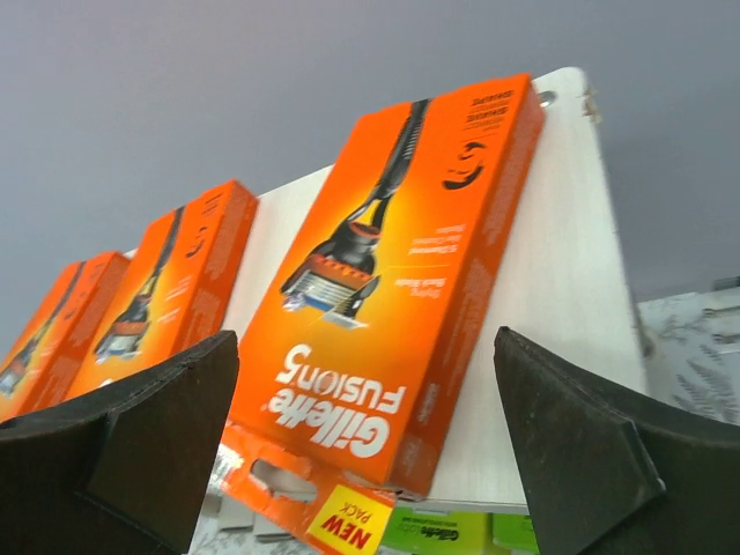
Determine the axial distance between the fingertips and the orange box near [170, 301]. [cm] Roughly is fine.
8 centimetres
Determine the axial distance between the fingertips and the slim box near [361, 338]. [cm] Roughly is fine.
1 centimetre
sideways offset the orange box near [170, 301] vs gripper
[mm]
118 millimetres to the left
